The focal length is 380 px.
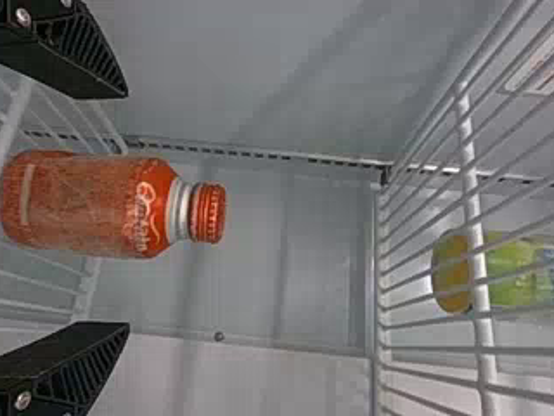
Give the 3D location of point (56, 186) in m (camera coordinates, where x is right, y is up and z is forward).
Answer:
(-0.126, 0.012, 0.210)

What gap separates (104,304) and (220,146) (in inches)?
7.75

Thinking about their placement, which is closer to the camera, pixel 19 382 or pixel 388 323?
pixel 19 382

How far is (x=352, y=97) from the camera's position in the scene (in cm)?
29.8

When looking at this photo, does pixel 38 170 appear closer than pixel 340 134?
Yes

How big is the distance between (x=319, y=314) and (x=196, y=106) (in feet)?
0.764

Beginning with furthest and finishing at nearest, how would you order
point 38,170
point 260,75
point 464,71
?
point 260,75 → point 464,71 → point 38,170

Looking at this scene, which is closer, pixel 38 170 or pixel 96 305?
pixel 38 170

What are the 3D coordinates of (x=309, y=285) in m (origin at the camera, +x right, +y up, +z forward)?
(0.033, -0.079, 0.389)

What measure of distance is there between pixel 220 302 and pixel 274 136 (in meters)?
0.174

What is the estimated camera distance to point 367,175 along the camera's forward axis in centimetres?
41.1

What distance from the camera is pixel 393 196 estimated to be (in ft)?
1.202

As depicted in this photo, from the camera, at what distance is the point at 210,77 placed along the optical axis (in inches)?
11.35

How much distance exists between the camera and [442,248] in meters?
0.256

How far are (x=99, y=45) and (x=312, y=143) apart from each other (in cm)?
24.5

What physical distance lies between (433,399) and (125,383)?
0.279 metres

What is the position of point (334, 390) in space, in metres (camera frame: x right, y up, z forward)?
(0.053, -0.167, 0.345)

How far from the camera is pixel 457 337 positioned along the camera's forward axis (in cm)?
37.6

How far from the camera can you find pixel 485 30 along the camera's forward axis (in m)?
0.227

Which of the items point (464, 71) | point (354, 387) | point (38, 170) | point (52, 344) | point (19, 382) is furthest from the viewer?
point (354, 387)

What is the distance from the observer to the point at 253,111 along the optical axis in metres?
0.328

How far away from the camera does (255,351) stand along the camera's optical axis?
35.2 centimetres

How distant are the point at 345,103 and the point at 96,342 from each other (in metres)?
0.245
